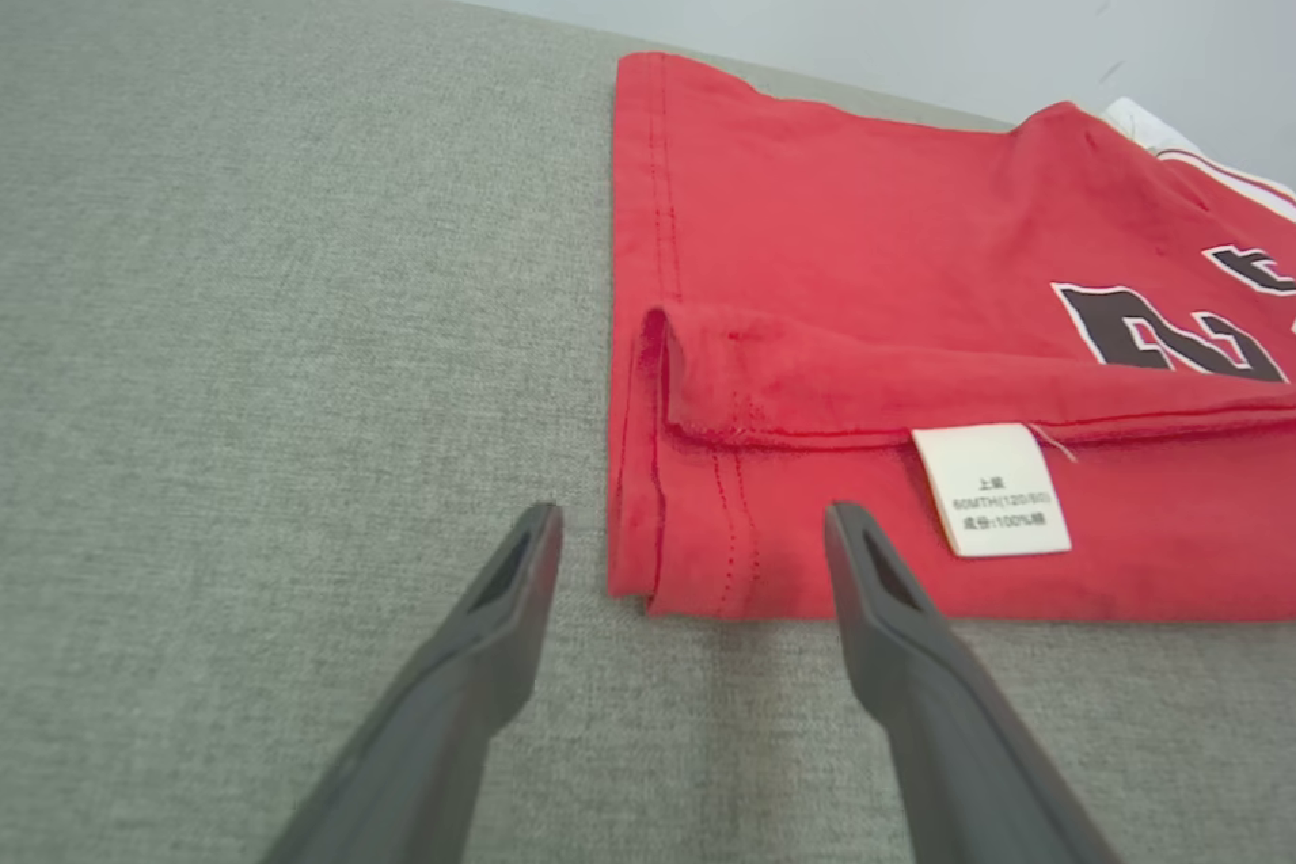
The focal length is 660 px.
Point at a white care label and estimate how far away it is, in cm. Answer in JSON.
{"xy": [996, 502], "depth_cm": 13.1}
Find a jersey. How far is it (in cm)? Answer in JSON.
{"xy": [894, 278], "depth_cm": 18.6}
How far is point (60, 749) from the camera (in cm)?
9.4
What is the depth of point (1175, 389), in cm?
16.1
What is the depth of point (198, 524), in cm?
11.5
